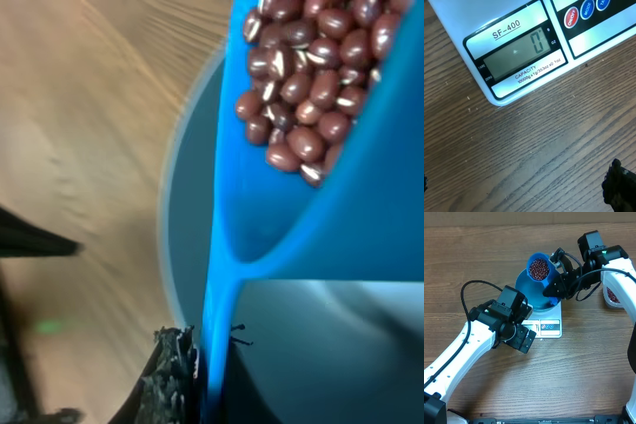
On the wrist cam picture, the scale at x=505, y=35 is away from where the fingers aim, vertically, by 2 inches up.
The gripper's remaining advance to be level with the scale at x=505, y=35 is 3 inches.
